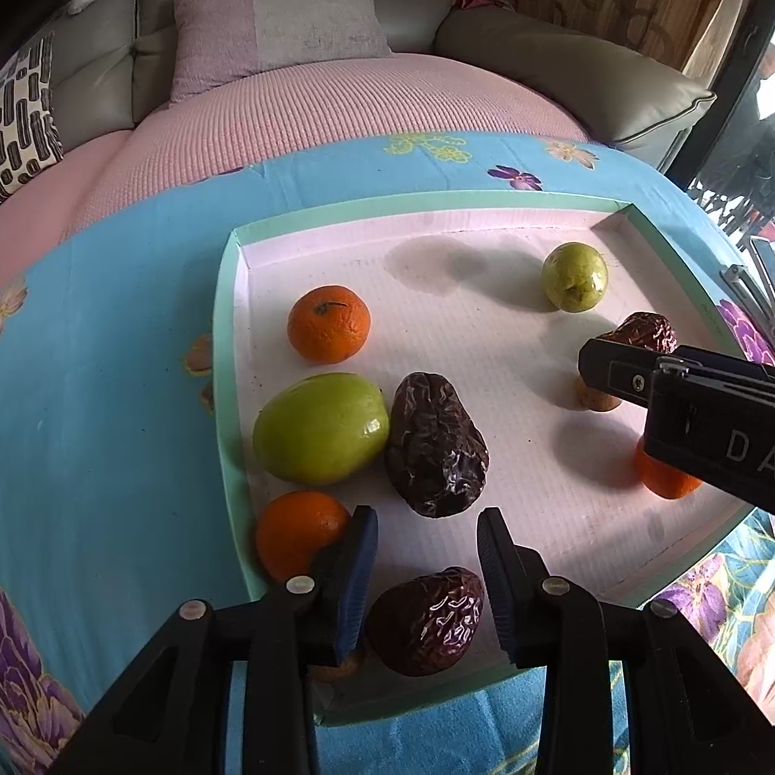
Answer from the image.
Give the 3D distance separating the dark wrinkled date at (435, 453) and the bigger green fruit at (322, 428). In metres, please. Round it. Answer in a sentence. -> The 3D distance between the dark wrinkled date at (435, 453) and the bigger green fruit at (322, 428) comes to 0.04 metres.
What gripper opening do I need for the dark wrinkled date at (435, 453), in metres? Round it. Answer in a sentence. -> The real width of the dark wrinkled date at (435, 453) is roughly 0.04 metres.
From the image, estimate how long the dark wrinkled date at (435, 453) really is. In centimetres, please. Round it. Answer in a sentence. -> The length of the dark wrinkled date at (435, 453) is about 5 centimetres.
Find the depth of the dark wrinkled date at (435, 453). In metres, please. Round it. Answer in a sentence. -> The distance between the lens and the dark wrinkled date at (435, 453) is 0.12 metres.
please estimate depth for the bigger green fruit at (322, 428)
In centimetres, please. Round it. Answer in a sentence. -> The range from the camera to the bigger green fruit at (322, 428) is 12 centimetres.
